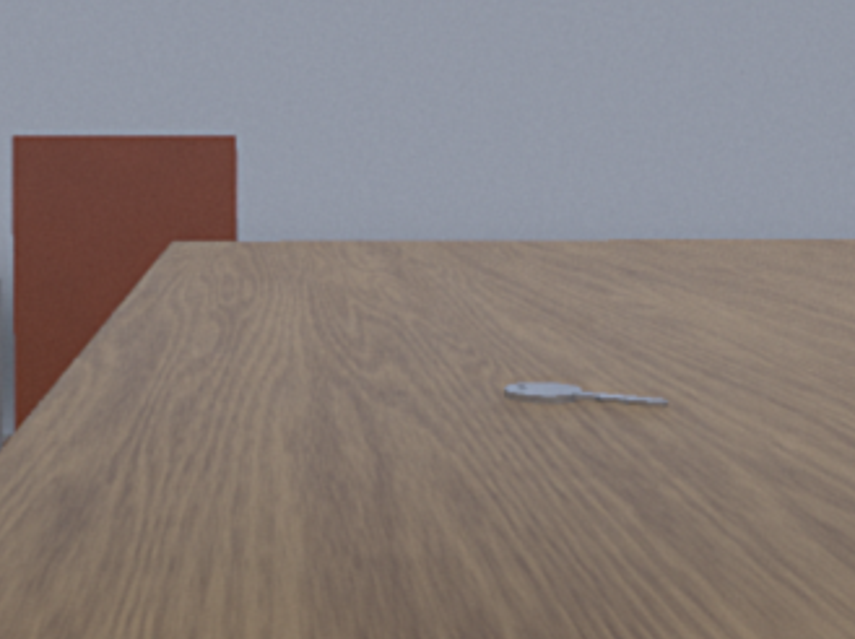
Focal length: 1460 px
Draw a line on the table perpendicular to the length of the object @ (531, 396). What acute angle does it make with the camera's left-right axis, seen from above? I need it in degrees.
81°
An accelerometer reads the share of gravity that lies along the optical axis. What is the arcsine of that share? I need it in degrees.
7°
